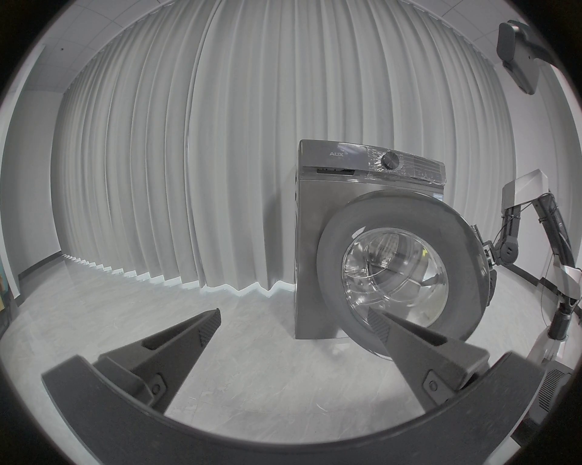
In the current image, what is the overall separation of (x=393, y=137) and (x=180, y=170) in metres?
1.346

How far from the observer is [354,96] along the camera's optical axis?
766mm

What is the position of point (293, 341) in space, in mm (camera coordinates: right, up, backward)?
(13, -537, -680)

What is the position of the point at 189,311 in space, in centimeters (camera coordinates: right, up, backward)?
(-62.9, -49.5, -81.5)

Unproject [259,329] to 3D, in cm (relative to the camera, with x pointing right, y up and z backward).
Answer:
(-16.6, -51.5, -74.7)

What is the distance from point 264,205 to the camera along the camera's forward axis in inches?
34.91

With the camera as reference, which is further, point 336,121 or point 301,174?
point 336,121

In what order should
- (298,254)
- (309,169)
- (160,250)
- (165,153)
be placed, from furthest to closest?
(160,250), (165,153), (298,254), (309,169)

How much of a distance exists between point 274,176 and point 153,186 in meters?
0.855

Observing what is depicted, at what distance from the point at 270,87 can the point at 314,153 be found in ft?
2.380

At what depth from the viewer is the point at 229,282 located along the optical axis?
3.480 ft

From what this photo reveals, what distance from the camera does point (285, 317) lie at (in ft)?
2.754

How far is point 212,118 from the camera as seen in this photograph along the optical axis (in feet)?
2.550

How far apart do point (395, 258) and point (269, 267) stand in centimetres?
73.3

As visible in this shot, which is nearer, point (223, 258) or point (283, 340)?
point (283, 340)

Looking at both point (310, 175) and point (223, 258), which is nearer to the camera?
point (310, 175)

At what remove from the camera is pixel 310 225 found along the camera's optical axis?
0.512m

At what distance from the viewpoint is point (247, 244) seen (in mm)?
981

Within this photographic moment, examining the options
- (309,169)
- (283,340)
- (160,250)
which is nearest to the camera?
(309,169)

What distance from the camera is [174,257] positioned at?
1.024 metres

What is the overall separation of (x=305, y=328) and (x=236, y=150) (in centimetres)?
98.9

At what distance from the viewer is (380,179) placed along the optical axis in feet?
1.510

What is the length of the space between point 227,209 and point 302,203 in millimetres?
558
